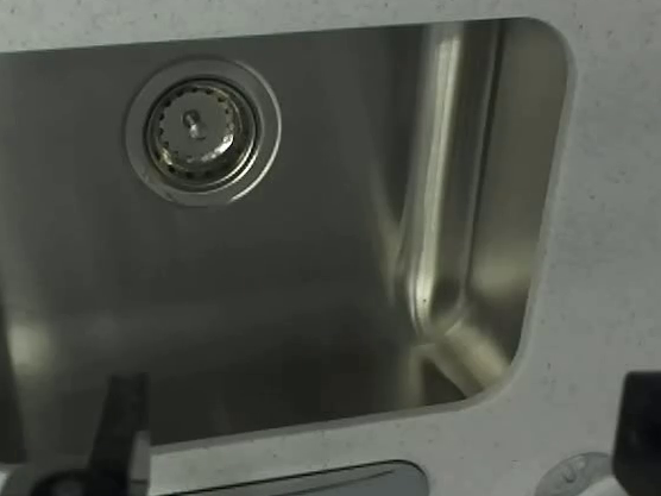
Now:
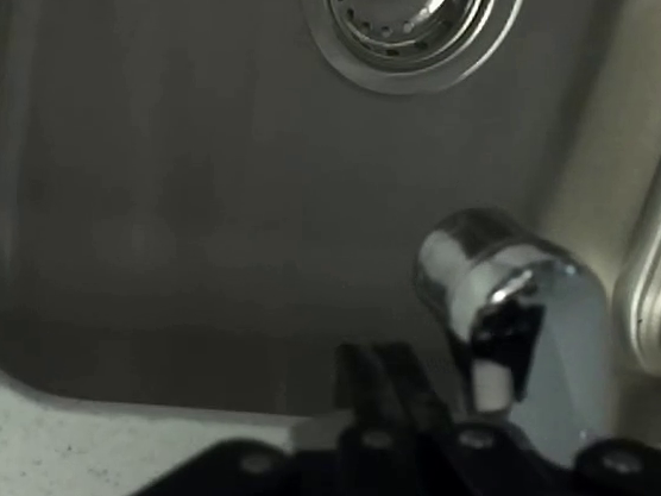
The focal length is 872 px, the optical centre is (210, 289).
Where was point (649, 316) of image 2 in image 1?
[425, 295]
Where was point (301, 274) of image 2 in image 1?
[180, 316]
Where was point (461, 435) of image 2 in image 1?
on the gripper
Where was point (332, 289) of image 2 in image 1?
[203, 321]
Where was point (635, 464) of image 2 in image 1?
on the gripper
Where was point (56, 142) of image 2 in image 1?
[4, 277]
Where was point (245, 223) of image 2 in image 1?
[136, 294]
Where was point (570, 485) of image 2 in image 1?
on the gripper
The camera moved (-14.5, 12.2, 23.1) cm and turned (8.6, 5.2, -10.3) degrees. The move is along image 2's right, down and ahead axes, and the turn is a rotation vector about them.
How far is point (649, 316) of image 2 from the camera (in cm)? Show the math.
Match in image 1: (425, 295)
Lens distortion: small
Without the rotation = (425, 295) rotated by (-8.6, -5.2, 10.3) degrees = (329, 457)
Shift in x = 329 − 649 = -320 px
Pixels from centre = 329 − 210 = 119 px
Depth = (focal length × move right − pixels from centre × move ahead) ÷ shift = (872 × (-14.5) − 119 × 23.1) ÷ (-320) = (-12644 − 2748.9) ÷ (-320) = -15392.9 ÷ (-320) = 48.1 cm
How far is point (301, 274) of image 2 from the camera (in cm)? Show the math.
Match in image 1: (180, 316)
Lens distortion: small
Without the rotation = (180, 316) rotated by (-8.6, -5.2, 10.3) degrees = (83, 435)
Shift in x = 83 − 301 = -218 px
Pixels from centre = 83 − 210 = -127 px
Depth = (focal length × move right − pixels from centre × move ahead) ÷ shift = (872 × (-14.5) − (-127) × 23.1) ÷ (-218) = (-12644 − (-2933.7)) ÷ (-218) = -9710.3 ÷ (-218) = 44.5 cm
